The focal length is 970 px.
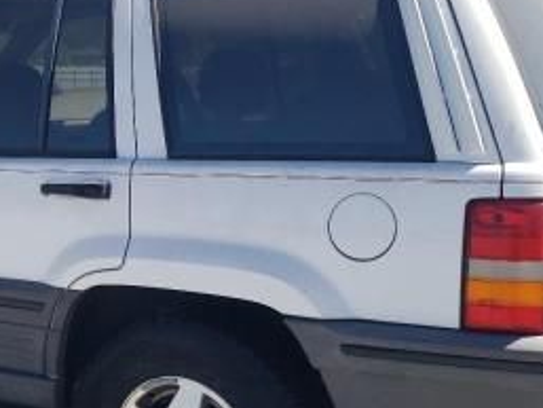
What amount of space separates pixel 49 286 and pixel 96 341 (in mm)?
287

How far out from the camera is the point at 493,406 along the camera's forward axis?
2689mm

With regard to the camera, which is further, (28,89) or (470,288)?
(28,89)

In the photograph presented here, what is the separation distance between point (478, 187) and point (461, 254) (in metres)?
0.18

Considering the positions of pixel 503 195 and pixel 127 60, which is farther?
pixel 127 60

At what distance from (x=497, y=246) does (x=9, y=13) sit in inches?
75.1

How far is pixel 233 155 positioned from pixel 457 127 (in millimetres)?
648

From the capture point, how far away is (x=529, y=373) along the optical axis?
8.68ft

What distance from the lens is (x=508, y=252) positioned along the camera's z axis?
263cm

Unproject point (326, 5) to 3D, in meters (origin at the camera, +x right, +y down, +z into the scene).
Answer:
(0.15, -0.59, 2.96)

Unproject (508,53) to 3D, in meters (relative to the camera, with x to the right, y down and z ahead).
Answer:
(0.63, -0.41, 2.81)

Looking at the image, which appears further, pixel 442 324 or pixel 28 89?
pixel 28 89

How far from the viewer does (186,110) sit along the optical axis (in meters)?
3.04

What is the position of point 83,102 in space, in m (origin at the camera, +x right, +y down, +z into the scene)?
(-0.63, -0.34, 3.19)

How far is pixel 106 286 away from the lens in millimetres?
3116

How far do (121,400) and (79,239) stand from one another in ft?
1.76

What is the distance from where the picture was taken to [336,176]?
109 inches

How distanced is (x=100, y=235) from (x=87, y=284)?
17 centimetres

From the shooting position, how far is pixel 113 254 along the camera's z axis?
3019 millimetres

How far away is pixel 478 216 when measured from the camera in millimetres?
2642

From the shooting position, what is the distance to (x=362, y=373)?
2764 mm
